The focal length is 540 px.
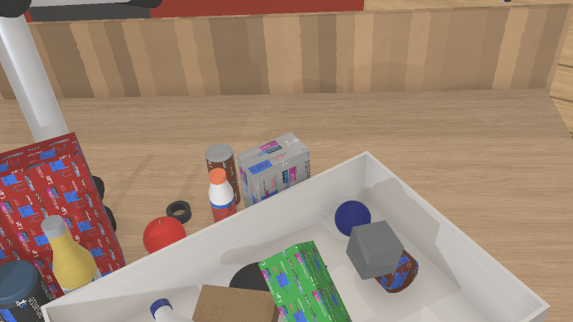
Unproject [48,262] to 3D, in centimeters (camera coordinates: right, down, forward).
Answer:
(-38.8, 16.6, 88.6)

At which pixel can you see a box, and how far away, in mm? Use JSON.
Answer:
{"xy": [310, 304], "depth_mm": 759}

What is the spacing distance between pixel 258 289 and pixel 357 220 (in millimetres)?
211

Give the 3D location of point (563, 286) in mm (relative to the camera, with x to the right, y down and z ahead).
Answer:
(458, 207, 908)

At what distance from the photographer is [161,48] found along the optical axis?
1.308 m

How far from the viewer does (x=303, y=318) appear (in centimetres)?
76.1

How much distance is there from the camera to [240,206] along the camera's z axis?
1091 mm

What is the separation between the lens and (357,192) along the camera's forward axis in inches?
41.73

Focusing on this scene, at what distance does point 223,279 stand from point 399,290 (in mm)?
301

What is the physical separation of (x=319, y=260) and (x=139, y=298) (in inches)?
12.02

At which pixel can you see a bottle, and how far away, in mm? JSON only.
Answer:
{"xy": [220, 195], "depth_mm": 965}

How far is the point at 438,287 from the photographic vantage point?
36.13 inches

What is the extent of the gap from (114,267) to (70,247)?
0.560ft

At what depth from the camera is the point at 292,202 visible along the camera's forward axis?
0.966 m

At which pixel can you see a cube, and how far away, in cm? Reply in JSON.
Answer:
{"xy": [374, 250], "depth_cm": 81.5}

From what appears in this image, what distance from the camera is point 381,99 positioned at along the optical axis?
4.377 feet

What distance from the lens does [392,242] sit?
832 millimetres
